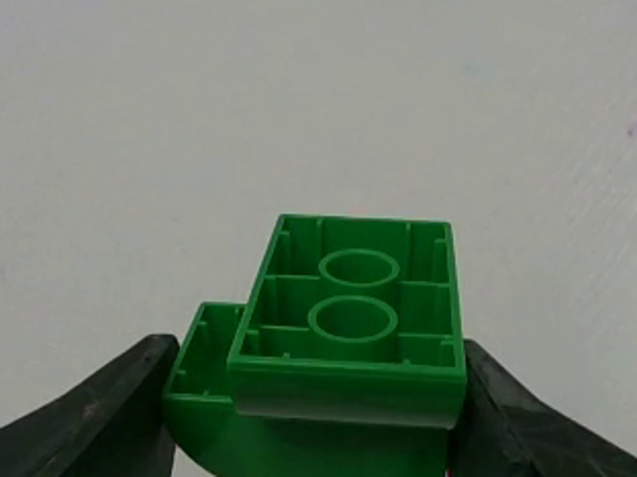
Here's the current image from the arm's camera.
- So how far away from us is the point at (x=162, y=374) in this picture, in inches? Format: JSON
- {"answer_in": 5.4}
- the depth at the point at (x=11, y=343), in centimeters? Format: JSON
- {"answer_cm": 38.2}
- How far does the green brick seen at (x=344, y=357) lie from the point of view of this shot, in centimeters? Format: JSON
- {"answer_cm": 11.1}
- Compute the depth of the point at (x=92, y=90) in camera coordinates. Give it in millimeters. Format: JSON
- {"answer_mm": 402}
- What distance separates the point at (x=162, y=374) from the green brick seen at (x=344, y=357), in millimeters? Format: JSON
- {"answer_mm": 40}
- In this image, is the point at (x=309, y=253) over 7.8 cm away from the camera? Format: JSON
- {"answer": true}
